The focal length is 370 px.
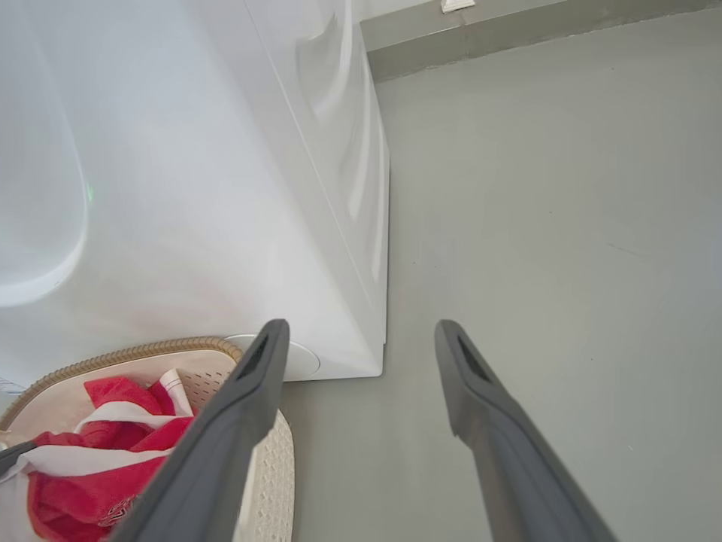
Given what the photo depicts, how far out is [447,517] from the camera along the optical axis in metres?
0.316

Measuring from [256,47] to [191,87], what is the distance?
0.142ft

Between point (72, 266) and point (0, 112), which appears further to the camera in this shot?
point (72, 266)

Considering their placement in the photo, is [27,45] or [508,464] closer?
[508,464]

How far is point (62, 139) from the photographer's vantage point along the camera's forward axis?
210mm

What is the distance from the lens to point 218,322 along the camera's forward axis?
32.4 cm

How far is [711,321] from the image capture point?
0.372m

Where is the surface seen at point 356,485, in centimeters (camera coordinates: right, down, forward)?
(-0.5, 21.5, 35.3)

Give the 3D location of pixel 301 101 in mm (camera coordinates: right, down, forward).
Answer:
(-39, -110, 248)

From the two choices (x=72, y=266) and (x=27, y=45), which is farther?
(x=72, y=266)

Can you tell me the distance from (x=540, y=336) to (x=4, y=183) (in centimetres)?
49.1

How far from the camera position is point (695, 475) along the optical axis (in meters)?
0.291

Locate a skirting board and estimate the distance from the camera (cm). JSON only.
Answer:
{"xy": [545, 26], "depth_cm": 83.7}

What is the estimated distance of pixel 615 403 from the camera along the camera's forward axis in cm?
34.5

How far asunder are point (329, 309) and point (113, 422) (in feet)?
0.767

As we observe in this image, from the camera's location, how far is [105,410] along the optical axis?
0.327 metres

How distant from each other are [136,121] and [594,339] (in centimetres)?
44.1

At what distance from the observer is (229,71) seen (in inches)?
6.63
